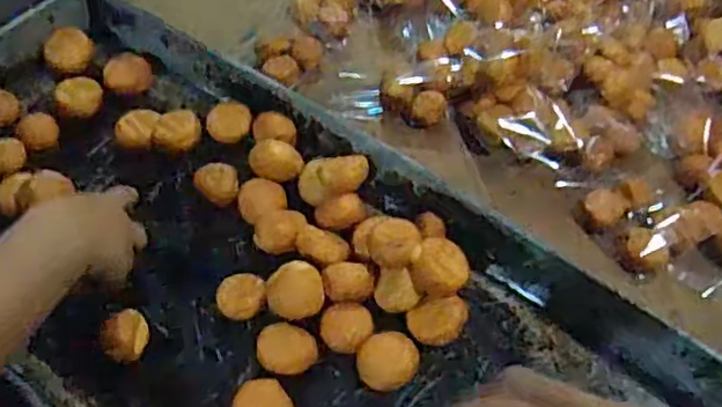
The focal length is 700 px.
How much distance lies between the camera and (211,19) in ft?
3.419

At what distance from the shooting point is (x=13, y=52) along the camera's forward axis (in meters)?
0.785

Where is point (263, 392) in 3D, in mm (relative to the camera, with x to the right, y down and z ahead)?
(-82, 160, 590)

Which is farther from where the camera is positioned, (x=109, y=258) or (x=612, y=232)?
(x=612, y=232)

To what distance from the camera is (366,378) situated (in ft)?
1.983

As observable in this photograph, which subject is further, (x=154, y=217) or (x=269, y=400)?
(x=154, y=217)

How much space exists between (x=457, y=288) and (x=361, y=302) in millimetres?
90

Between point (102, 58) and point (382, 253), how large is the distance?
44.3cm

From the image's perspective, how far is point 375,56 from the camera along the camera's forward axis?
3.320 ft

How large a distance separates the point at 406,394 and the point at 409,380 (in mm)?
12

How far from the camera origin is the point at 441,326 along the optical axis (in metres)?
0.620

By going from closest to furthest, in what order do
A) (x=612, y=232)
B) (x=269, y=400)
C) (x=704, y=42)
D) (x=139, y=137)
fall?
1. (x=269, y=400)
2. (x=139, y=137)
3. (x=612, y=232)
4. (x=704, y=42)

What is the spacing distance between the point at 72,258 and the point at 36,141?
0.241m

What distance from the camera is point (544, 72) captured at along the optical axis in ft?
3.000

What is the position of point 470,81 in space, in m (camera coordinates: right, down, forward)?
(0.144, -0.161, 0.923)

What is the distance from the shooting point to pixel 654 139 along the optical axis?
2.927 ft

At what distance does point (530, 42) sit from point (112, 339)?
0.639 meters

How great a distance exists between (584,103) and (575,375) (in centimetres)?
42.7

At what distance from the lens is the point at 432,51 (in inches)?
39.84

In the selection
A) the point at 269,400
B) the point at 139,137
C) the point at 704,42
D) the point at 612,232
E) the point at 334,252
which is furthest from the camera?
the point at 704,42

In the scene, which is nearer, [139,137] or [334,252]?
[334,252]

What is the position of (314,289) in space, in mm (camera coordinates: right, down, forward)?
(-42, 78, 631)

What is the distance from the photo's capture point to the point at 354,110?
37.00 inches
